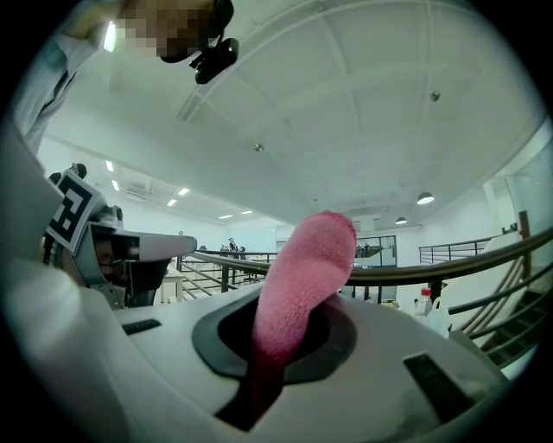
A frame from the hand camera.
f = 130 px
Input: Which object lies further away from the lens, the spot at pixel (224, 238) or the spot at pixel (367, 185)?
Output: The spot at pixel (224, 238)
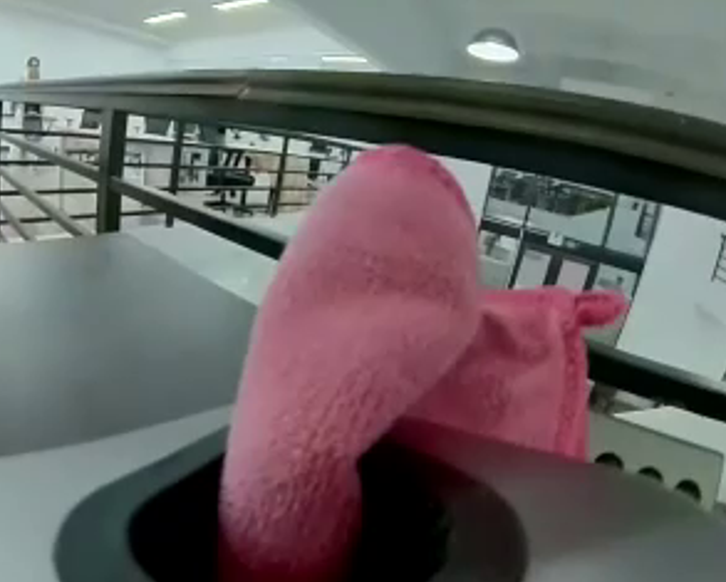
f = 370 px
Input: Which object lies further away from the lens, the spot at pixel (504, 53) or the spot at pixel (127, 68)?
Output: The spot at pixel (127, 68)
